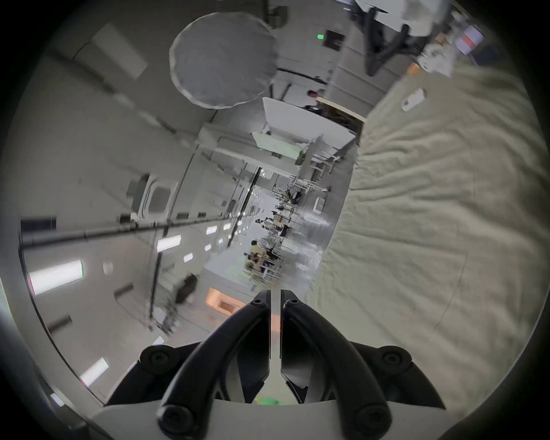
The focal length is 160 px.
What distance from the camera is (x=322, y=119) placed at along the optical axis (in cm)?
234.7

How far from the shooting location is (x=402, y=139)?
1.544 ft

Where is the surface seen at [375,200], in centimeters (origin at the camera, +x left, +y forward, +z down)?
(-41.3, 58.7, -8.2)

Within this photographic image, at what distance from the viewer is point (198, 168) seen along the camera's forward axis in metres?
6.276

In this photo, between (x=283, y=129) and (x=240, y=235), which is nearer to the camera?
(x=283, y=129)

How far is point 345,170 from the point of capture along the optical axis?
2.649 meters

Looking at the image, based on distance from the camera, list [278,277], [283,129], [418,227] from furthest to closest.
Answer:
[278,277] → [283,129] → [418,227]

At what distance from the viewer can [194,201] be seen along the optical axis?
6952 mm

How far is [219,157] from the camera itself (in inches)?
267.10

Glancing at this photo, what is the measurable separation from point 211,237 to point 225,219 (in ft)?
3.985

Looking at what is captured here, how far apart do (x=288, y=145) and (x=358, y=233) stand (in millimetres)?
3651

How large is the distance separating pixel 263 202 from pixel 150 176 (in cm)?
561.9

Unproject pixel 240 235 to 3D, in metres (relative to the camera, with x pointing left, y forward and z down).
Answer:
(1.702, 7.919, 0.725)

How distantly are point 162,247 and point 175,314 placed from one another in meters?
4.515

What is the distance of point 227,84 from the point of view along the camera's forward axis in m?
0.910

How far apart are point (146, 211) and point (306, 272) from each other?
3363mm

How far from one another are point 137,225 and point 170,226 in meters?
1.383

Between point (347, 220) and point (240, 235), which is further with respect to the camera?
point (240, 235)

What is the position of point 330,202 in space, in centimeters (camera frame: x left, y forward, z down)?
(-103.4, 293.4, -34.3)

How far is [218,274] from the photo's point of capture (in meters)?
6.782

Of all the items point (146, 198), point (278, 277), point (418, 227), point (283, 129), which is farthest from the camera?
point (278, 277)

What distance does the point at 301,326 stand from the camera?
0.217 ft

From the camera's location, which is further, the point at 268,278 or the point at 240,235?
the point at 240,235
